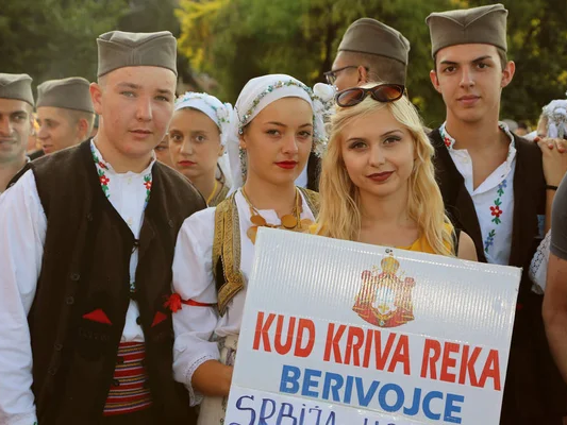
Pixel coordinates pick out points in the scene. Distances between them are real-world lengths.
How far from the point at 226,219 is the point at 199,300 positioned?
33 centimetres

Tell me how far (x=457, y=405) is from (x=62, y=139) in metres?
5.34

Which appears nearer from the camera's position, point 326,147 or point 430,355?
point 430,355

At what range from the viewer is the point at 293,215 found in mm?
3438

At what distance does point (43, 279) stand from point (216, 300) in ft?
2.15

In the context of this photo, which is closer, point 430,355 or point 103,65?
point 430,355

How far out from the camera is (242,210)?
3.37 metres

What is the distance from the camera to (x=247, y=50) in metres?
22.6

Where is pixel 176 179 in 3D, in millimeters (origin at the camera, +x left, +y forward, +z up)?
(459, 3600, 143)

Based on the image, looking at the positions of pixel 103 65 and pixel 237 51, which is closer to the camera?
pixel 103 65

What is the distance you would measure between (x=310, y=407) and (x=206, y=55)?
21832 mm

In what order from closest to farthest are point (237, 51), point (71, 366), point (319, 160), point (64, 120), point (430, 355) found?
1. point (430, 355)
2. point (71, 366)
3. point (319, 160)
4. point (64, 120)
5. point (237, 51)

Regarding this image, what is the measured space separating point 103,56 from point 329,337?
1648 mm

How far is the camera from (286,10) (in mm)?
21610

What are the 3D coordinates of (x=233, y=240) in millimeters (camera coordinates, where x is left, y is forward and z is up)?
(192, 3232, -108)

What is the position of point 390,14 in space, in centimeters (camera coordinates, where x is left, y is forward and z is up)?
(-255, 2006, 471)

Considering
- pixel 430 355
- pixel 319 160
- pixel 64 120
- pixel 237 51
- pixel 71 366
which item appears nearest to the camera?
pixel 430 355

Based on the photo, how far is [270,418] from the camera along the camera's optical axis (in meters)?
2.48

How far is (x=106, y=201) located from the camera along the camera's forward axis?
130 inches

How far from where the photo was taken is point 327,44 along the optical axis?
2105 cm

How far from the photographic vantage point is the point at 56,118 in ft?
23.4

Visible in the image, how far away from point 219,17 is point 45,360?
2059 cm

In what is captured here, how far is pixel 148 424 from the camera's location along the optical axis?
332cm
